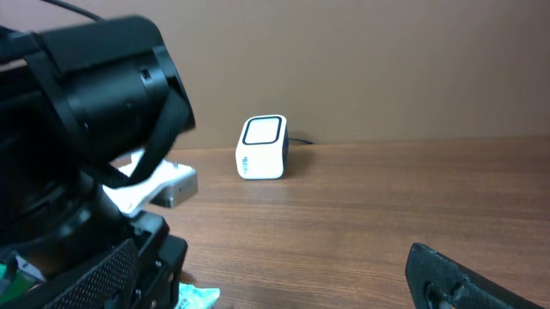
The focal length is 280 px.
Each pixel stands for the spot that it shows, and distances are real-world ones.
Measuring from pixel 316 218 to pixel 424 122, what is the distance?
33.6cm

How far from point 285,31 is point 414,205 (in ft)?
1.301

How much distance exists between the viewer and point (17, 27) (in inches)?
27.66

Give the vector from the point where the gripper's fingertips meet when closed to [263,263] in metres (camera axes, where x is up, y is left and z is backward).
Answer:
(-0.100, 0.011, -0.247)

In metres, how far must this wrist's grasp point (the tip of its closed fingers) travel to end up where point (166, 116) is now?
0.092

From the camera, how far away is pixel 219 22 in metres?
0.578

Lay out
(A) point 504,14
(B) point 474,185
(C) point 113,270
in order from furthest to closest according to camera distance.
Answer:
(A) point 504,14
(B) point 474,185
(C) point 113,270

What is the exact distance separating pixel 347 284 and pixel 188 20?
579 millimetres

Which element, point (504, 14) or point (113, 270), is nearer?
point (113, 270)

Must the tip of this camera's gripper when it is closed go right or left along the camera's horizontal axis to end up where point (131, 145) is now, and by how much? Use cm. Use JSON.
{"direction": "left", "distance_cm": 7.4}

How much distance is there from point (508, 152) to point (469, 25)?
233mm

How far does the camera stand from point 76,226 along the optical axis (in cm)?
15.4

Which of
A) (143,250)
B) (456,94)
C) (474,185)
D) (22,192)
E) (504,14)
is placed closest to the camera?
(22,192)

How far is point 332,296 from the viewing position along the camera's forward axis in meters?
0.287

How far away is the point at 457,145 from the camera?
0.538 m

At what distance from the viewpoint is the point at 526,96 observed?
1.649ft

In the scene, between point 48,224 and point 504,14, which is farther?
point 504,14

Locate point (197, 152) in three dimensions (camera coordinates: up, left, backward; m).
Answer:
(0.003, 0.191, -0.708)

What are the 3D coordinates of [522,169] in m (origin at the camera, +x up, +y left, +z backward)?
(-0.025, -0.395, -0.435)

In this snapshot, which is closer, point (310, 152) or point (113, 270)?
point (113, 270)

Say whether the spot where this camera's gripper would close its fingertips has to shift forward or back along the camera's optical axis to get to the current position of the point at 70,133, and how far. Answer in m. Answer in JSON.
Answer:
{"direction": "forward", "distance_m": 0.028}

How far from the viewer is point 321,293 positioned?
293 mm

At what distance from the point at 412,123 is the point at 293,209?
330 millimetres

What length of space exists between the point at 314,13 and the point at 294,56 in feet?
0.286

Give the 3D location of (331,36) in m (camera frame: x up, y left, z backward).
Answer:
(0.227, -0.114, -0.538)

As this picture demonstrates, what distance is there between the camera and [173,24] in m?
0.604

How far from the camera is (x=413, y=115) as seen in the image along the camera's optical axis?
565 mm
